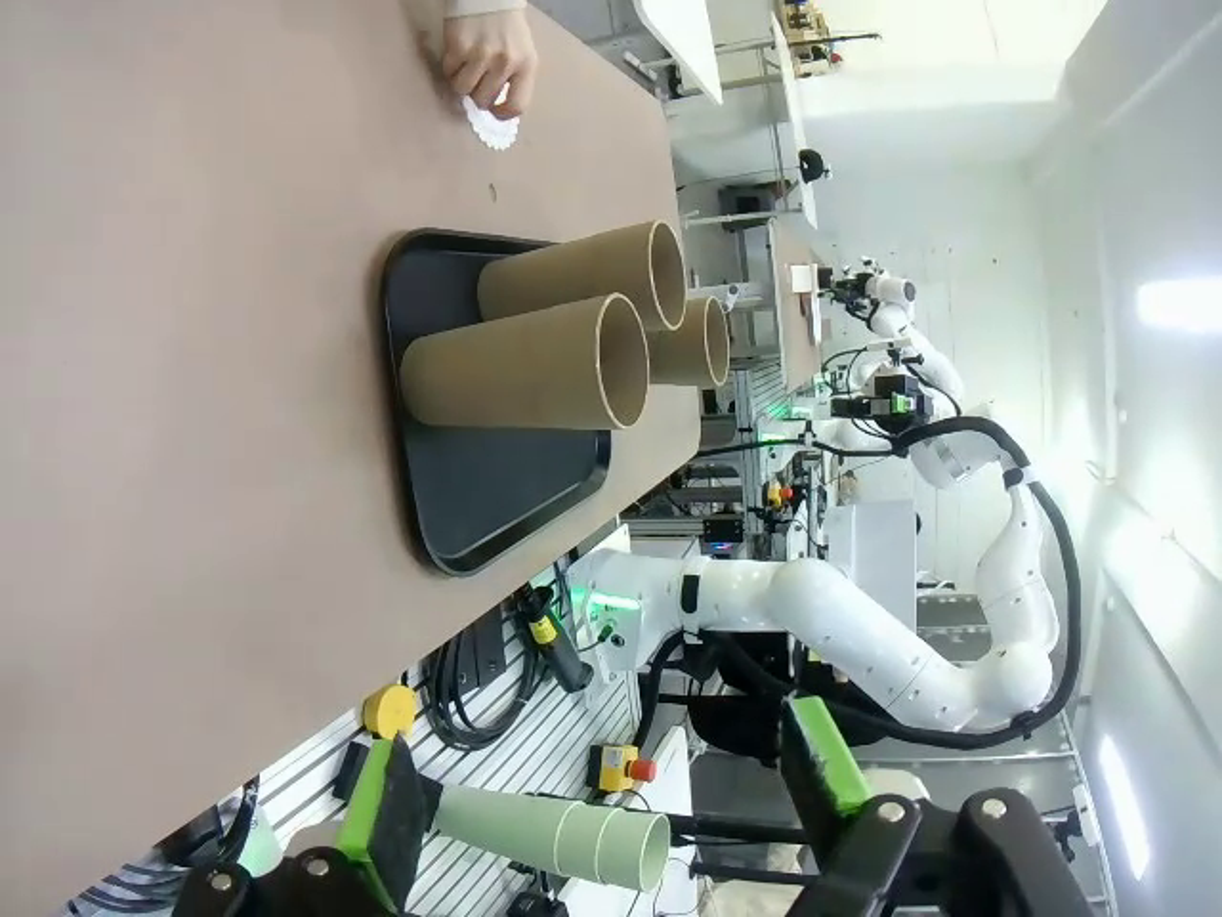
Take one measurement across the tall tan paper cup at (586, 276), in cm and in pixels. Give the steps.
Real size ≈ 16.5 cm
Endpoints: (480, 276), (684, 276)
Size in pixels = 684 - 480 = 204 px
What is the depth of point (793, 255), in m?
2.302
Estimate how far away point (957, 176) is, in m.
4.577
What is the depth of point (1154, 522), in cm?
284.4
